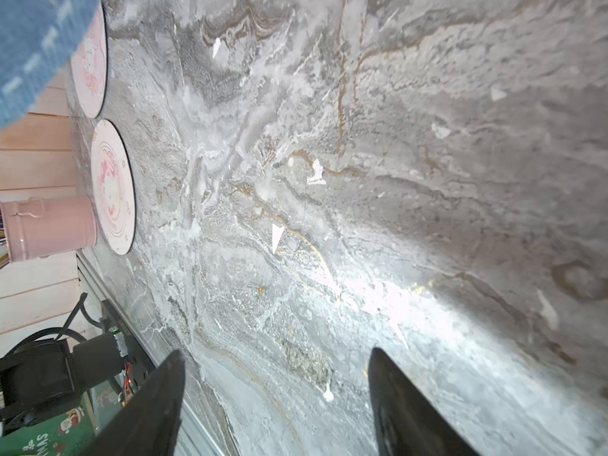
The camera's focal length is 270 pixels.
Query: from the fingertips, is the coaster @ (110, 170) under 20 centimetres away
Answer yes or no.
Result: No.
